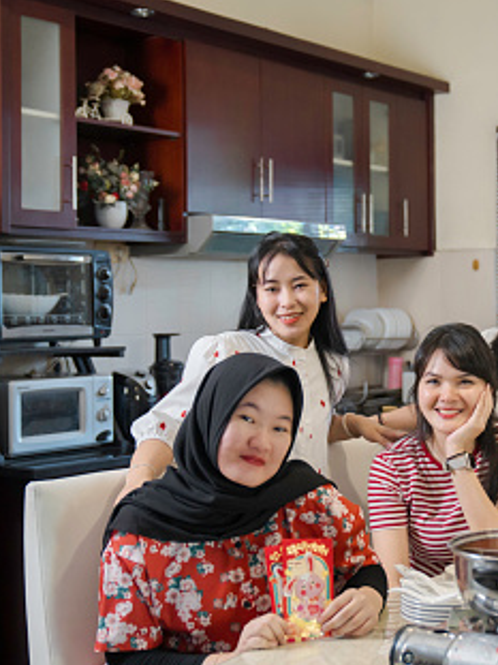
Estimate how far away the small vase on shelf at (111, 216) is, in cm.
386.5
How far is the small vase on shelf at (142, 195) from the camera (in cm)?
402.7
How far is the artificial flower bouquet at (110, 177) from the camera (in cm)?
386.9
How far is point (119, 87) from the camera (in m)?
3.91
